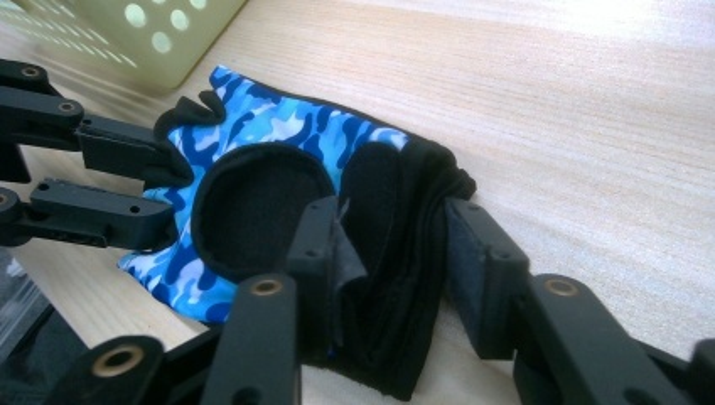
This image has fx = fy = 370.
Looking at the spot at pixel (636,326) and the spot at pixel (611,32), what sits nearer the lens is the spot at pixel (636,326).
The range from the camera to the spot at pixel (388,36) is 0.162 meters.
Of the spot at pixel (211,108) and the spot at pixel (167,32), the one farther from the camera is the spot at pixel (167,32).
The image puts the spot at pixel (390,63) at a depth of 0.155 meters.
